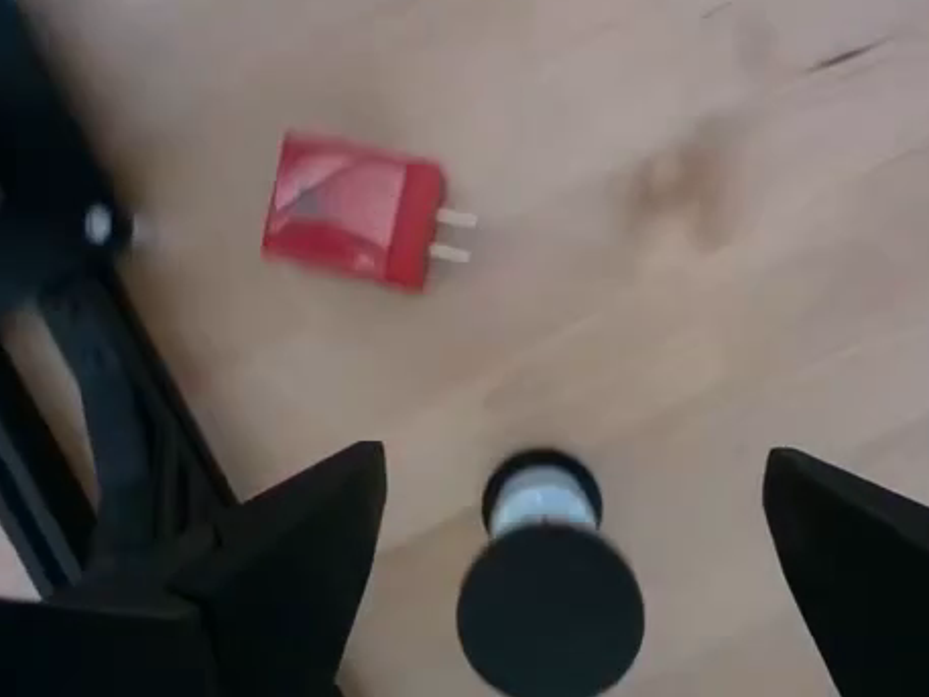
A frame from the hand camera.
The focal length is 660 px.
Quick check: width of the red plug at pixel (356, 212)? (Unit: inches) Roughly 2.3 inches.
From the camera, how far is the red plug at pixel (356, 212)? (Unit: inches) Roughly 9.1 inches.
